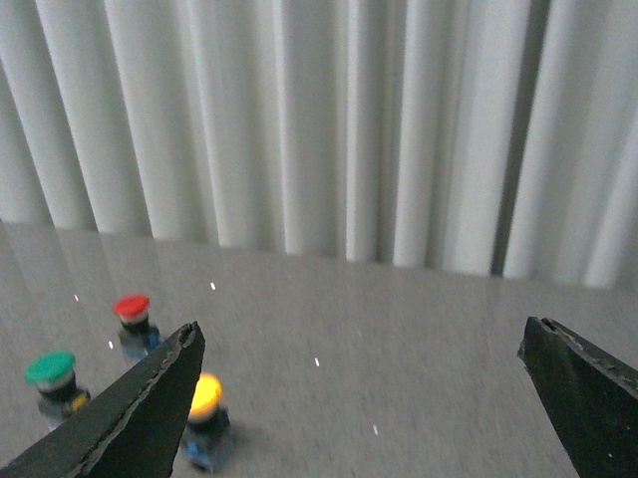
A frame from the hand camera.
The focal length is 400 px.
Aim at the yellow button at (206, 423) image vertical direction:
down
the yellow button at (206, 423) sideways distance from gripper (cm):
left: 9.4
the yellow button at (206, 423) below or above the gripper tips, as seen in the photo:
below
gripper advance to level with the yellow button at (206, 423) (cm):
11.6
